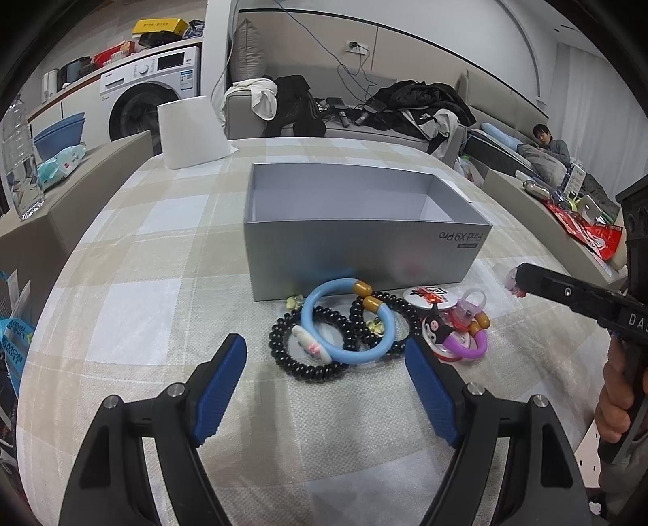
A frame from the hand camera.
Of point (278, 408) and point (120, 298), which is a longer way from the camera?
point (120, 298)
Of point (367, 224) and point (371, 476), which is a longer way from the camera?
point (367, 224)
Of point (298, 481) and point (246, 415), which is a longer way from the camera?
point (246, 415)
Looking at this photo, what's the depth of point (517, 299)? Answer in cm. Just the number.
20.0
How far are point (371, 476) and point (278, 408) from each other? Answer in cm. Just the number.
6.2
